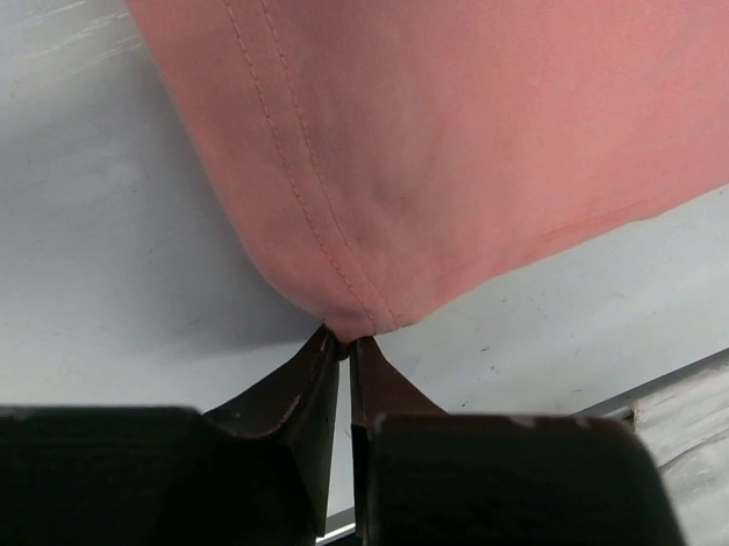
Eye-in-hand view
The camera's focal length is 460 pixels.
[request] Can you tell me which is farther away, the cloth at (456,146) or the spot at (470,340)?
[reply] spot at (470,340)
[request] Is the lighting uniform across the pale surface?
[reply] No, a soft shadow darkens the pale surface to the left of the fabric.
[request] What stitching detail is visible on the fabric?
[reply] Two roughly parallel lines of stitching run along the fabric near its edge.
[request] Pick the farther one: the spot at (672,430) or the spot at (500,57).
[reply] spot at (672,430)
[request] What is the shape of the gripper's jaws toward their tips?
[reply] Tapered, narrowing toward the tips
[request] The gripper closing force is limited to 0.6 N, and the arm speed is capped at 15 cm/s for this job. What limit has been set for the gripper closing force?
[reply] The gripper closing force is limited to 0.6 N.
